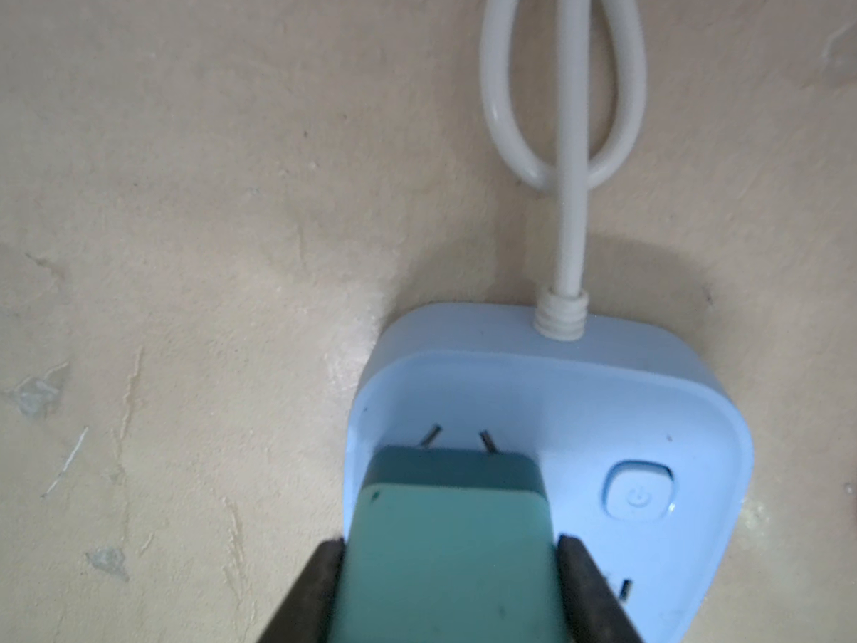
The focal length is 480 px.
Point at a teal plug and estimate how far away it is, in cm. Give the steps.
Pixel: (447, 619)
Edges: (337, 590), (560, 590)
Size in pixels = 560 − 337 = 223 px
Actual size ≈ 3.7 cm
Depth = focal length × actual size ÷ size in pixels = 480 × 3.7 ÷ 223 = 8.0 cm
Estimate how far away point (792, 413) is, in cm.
14.2
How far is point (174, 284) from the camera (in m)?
0.14
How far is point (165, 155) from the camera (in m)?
0.13
